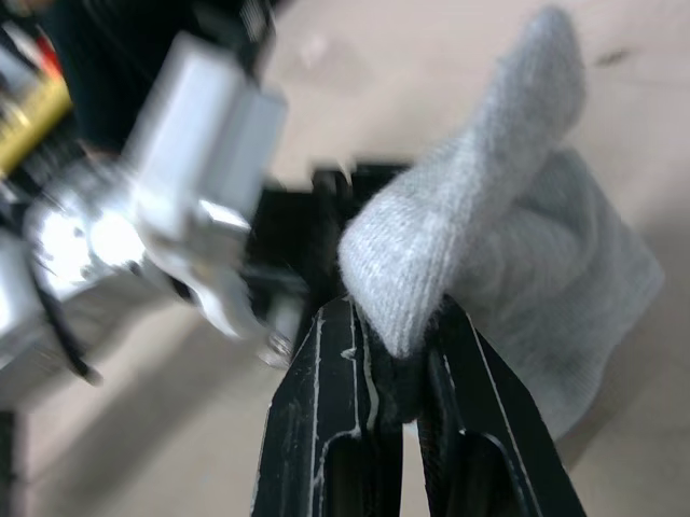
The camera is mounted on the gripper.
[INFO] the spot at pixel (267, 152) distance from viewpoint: 11.6 cm.
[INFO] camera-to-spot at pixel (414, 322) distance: 6.7 cm.
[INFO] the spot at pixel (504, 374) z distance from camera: 6.4 cm.
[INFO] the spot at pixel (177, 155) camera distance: 10.4 cm.
